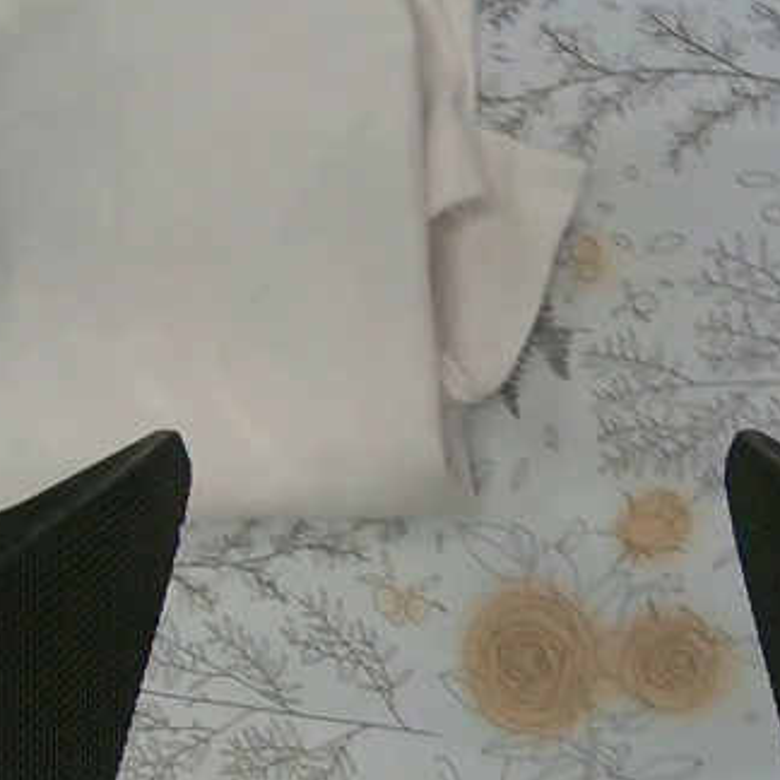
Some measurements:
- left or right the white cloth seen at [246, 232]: left
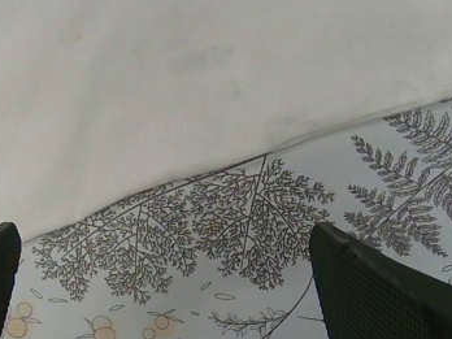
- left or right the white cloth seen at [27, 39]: left
